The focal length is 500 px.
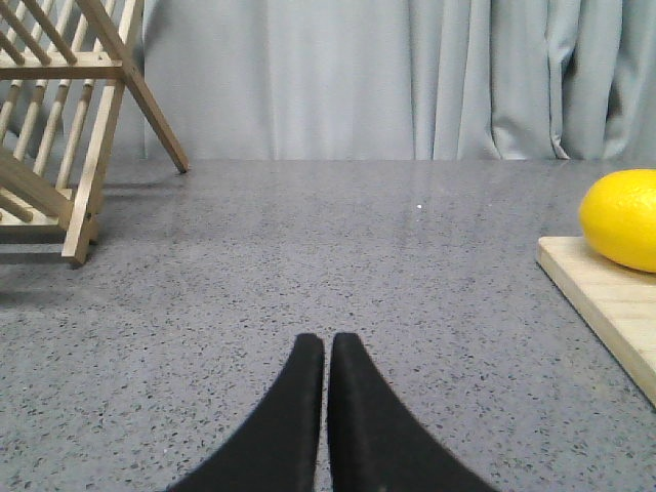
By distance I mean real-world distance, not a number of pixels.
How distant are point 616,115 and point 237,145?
0.507 m

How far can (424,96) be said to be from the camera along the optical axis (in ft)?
2.230

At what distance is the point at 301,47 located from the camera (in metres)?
0.662

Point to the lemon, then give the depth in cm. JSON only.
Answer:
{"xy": [624, 217], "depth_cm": 31.3}

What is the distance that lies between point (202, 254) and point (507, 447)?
0.271 meters

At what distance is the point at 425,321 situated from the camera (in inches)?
12.32

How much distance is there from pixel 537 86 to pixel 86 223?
54.7 centimetres

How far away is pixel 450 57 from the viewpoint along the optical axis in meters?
0.644

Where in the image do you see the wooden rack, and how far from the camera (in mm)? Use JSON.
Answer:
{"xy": [99, 141], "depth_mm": 423}

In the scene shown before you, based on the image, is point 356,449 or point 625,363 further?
point 625,363

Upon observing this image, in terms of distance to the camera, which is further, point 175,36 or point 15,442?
point 175,36

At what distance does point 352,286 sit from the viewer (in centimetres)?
35.6

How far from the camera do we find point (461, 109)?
2.195ft

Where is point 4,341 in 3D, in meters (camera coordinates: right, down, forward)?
(-0.189, 0.068, 0.298)

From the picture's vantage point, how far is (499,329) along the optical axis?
303mm

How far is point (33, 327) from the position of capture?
12.33 inches

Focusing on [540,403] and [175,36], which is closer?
[540,403]

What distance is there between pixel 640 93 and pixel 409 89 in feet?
0.948

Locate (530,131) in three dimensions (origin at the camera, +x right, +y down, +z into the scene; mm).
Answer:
(269, -125, 679)
